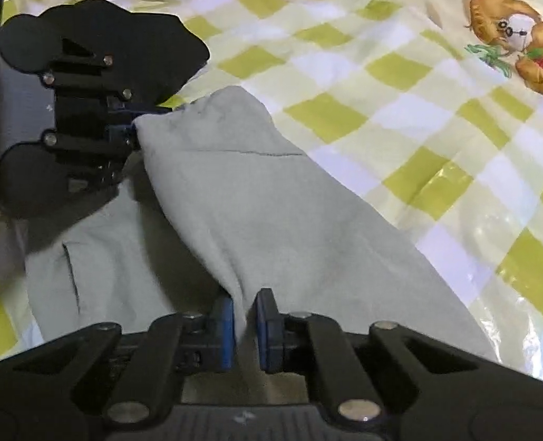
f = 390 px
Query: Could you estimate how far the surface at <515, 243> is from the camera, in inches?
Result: 9.7
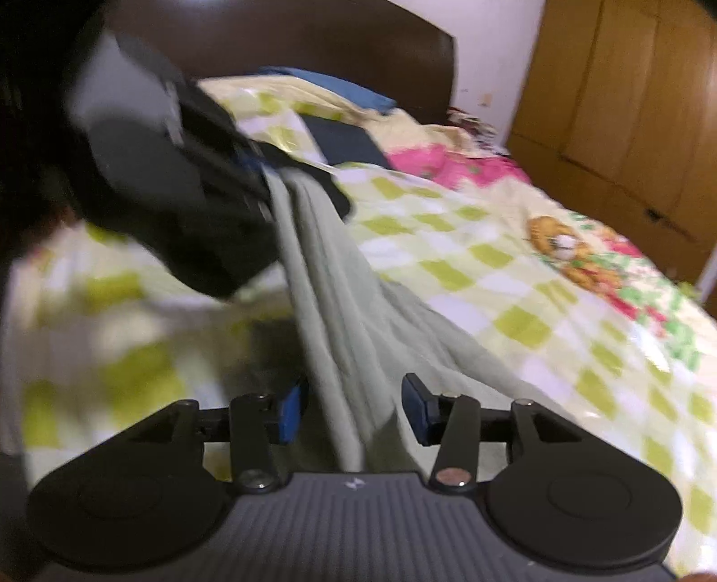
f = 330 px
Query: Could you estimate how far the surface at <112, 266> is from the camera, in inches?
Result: 10.4
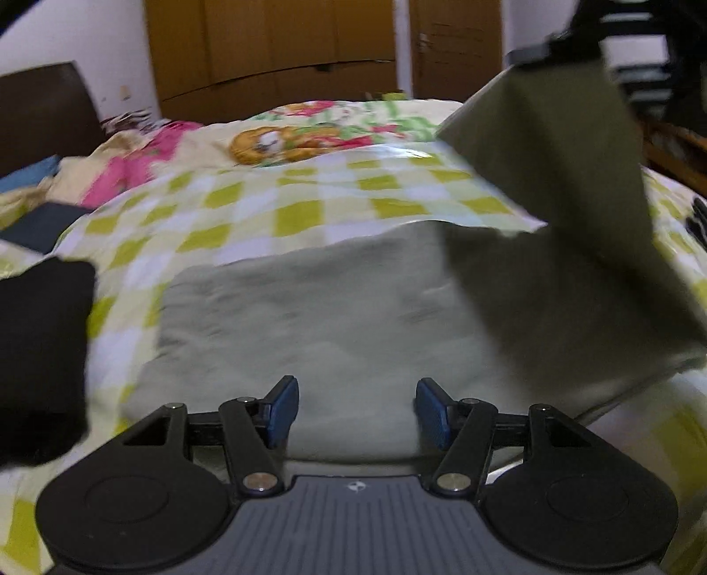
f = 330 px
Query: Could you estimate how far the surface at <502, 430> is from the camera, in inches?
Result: 3.5
